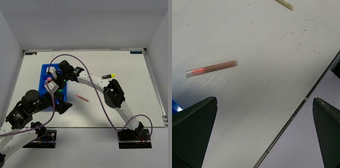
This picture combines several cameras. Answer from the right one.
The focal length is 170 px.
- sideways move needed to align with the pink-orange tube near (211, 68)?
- 13.2 cm left.
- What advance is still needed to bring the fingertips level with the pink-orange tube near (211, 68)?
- 20.1 cm.
